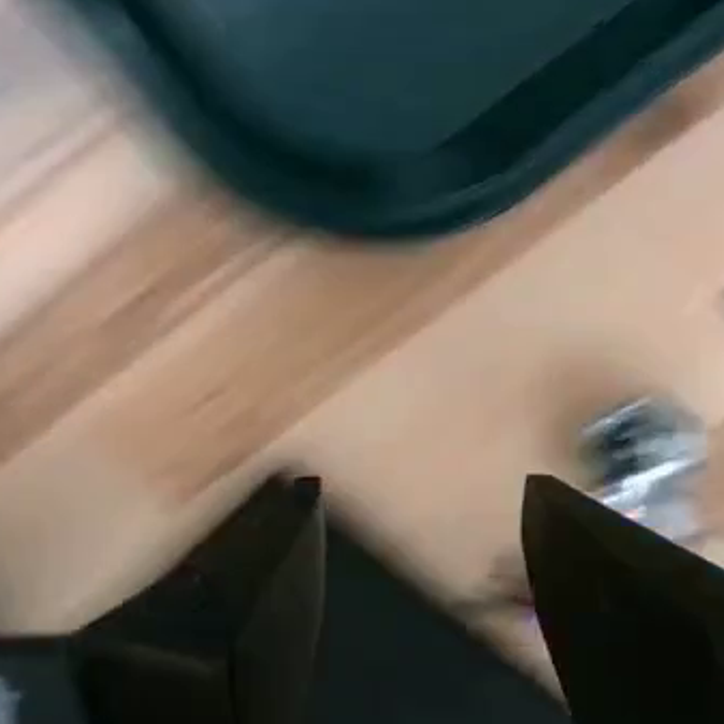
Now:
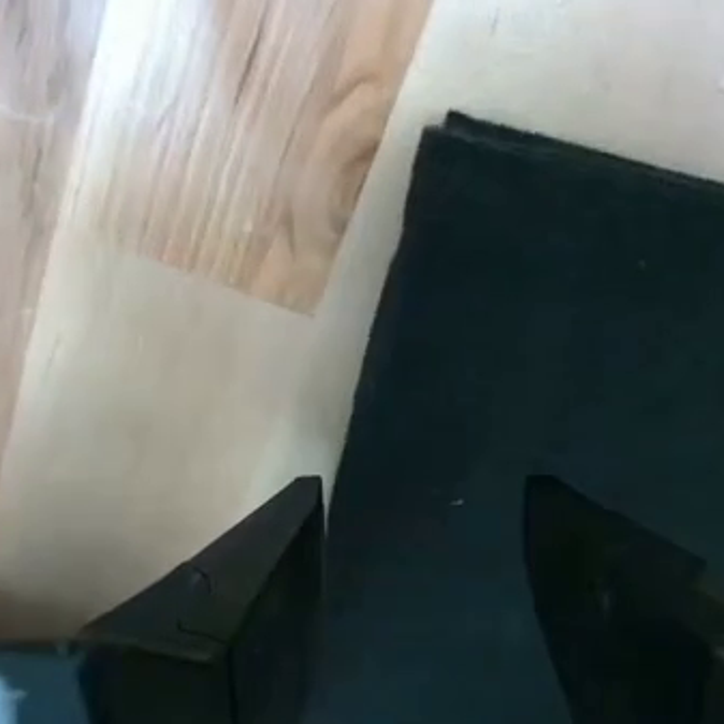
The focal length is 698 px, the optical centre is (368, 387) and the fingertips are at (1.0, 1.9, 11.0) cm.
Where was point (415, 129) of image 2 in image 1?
[266, 467]
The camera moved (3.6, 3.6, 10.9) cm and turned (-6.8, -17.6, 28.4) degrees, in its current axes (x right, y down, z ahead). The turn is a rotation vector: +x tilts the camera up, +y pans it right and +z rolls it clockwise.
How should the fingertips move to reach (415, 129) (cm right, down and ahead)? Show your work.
Same point in image 1: (266, 467)
Lens distortion: small
With the camera's turn undone = (266, 467) rotated by (6.8, 17.6, -28.4) degrees = (504, 373)
Disparity in y = 373 - 129 = 244 px
Pixels from centre = 373 - 387 = -14 px
Depth = (focal length × move down - pixels from centre × move ahead) / disparity = (698 × 3.6 - (-14) × 10.9) / 244 = (2512.8 - (-152.6)) / 244 = 2665.4 / 244 = 10.9 cm
Right of the camera = (x - centre x) × depth / focal length = (415 - 368) × 10.9 / 698 = 0.7 cm
Down from the camera = (y - centre y) × depth / focal length = (129 - 387) × 10.9 / 698 = -4.0 cm
From the fingertips = (right, down, depth) - fingertips = (0.7, -4.0, 10.9) - (1.0, 1.9, 11.0) = (-0.3, -5.9, -0.1) cm
Between the fingers? no
